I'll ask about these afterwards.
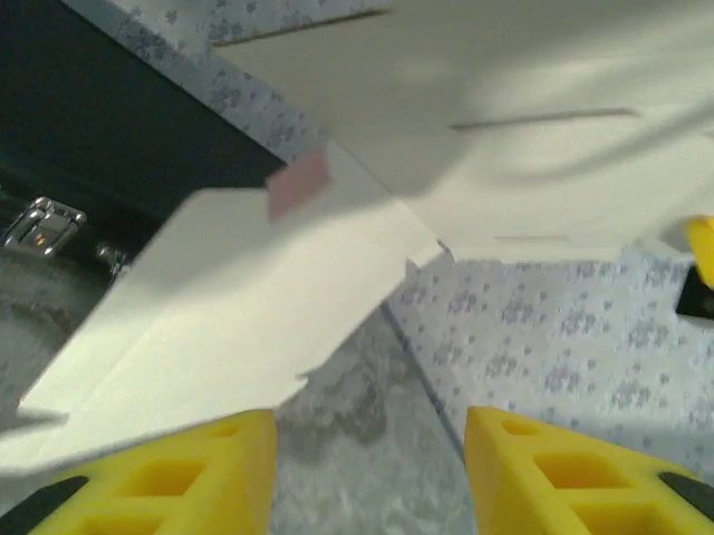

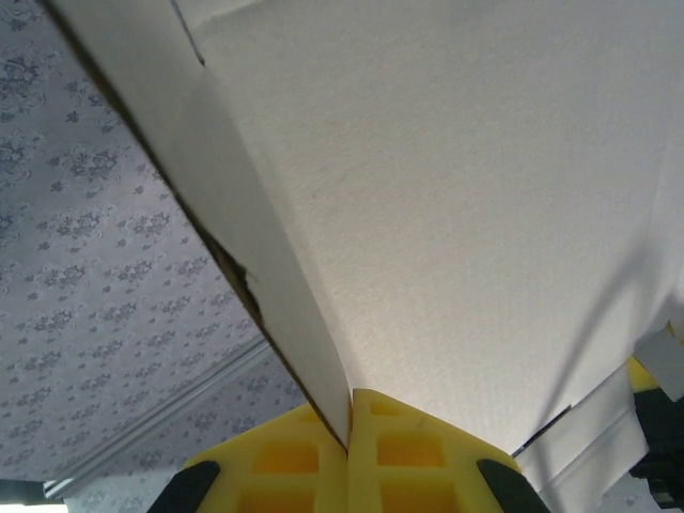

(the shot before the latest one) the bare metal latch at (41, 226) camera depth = 235 millimeters
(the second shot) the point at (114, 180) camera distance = 501 millimeters
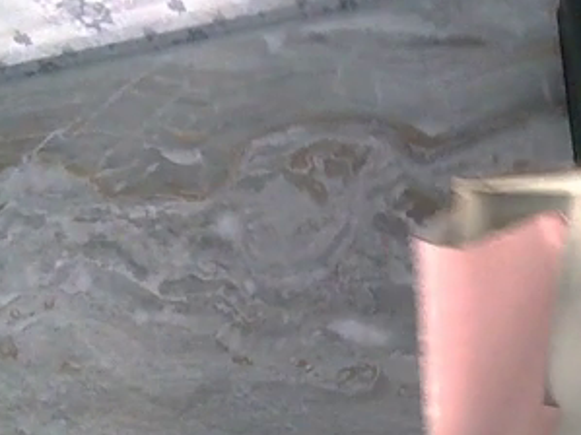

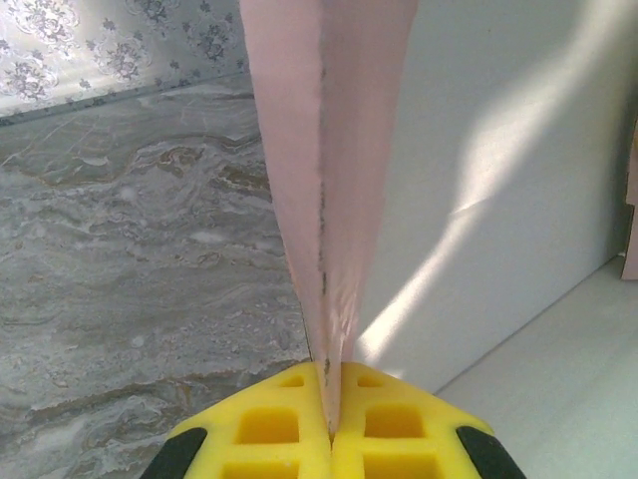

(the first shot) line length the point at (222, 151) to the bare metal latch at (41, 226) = 188 millimeters
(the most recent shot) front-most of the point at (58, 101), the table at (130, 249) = the table at (130, 249)
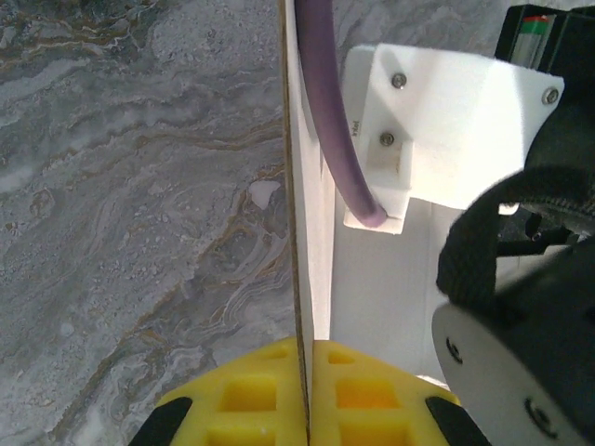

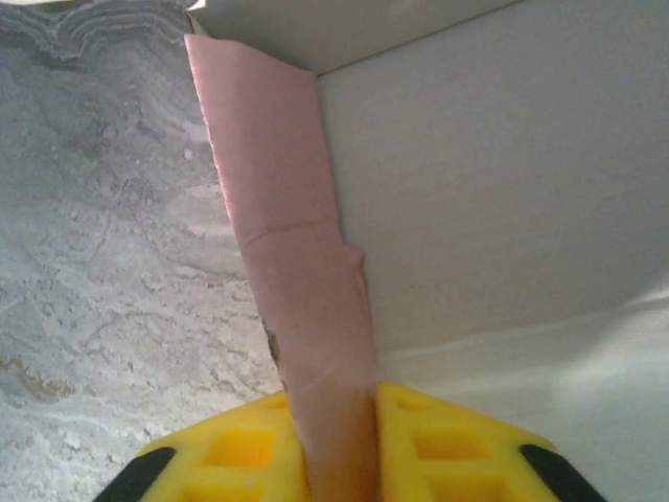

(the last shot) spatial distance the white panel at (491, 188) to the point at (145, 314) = 93 millimeters
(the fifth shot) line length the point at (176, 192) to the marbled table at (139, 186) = 26 millimeters
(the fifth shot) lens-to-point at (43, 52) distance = 247 millimeters
